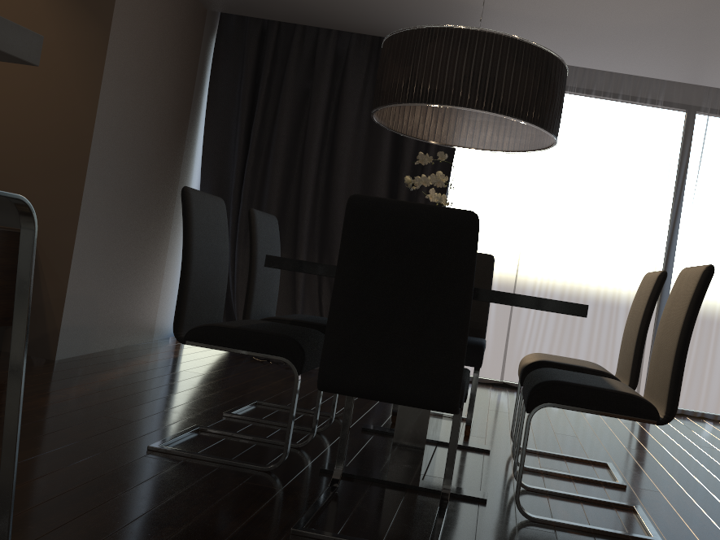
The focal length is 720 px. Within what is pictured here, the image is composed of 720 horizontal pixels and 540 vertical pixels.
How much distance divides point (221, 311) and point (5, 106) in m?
2.19

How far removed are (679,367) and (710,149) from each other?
12.6 ft

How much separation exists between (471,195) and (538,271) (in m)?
0.81

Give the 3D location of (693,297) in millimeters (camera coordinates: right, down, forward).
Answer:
(1135, 93, 2339)

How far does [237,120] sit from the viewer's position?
19.0 ft

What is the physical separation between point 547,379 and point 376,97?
4.36 ft

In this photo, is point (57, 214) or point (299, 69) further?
point (299, 69)

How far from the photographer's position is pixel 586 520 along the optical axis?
2.49 metres

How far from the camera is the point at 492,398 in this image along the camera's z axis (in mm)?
4996

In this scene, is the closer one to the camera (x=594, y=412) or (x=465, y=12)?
(x=594, y=412)

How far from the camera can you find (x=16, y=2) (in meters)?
4.28

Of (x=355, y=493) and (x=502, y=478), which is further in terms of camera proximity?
(x=502, y=478)

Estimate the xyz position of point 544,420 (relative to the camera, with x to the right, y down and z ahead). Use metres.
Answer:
(1.16, 0.95, 4.43)

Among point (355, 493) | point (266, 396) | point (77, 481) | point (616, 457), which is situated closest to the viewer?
point (77, 481)

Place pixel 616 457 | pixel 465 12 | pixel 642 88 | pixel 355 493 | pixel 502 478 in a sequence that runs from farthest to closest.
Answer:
pixel 642 88
pixel 465 12
pixel 616 457
pixel 502 478
pixel 355 493

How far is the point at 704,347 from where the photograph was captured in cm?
548

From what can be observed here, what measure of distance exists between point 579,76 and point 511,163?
0.91 meters

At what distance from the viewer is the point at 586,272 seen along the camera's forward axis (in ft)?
18.4

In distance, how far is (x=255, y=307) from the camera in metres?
3.40

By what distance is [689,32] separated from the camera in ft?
13.7

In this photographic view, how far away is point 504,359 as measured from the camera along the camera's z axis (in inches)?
222

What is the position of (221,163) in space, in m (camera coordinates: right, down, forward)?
(-1.08, -0.84, 5.81)

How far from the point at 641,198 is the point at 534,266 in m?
1.01
